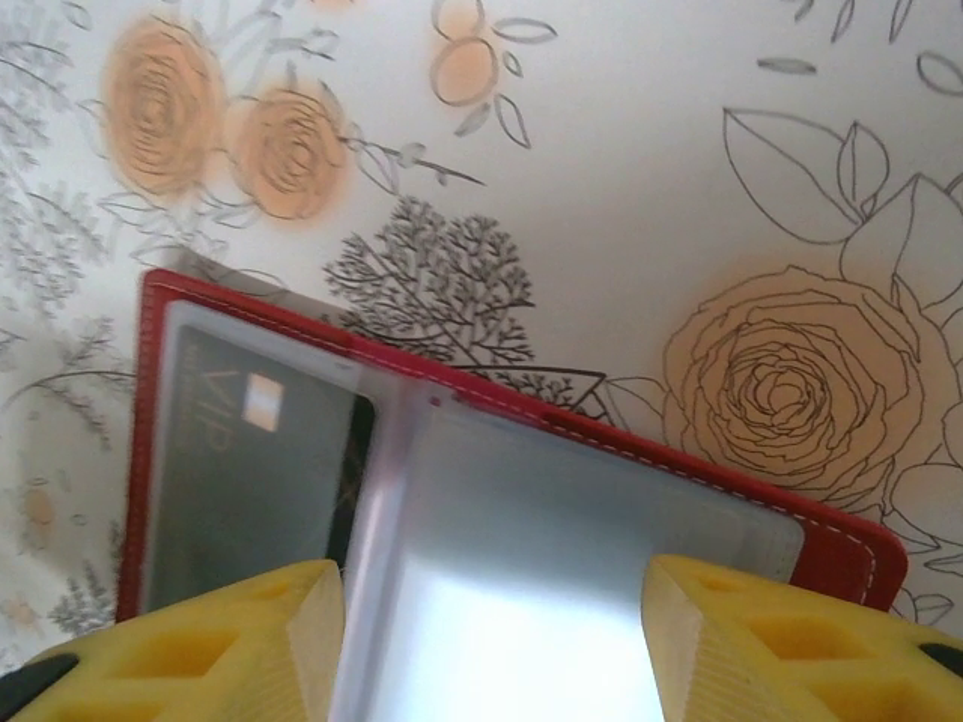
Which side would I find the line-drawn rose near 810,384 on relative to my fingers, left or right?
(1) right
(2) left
(1) right
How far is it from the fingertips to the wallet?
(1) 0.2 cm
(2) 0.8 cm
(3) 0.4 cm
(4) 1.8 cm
(4) 1.8 cm
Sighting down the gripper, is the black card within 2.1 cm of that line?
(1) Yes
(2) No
(2) No
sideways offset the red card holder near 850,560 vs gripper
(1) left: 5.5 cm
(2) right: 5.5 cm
(2) right: 5.5 cm
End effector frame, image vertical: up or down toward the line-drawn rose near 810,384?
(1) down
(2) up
(2) up
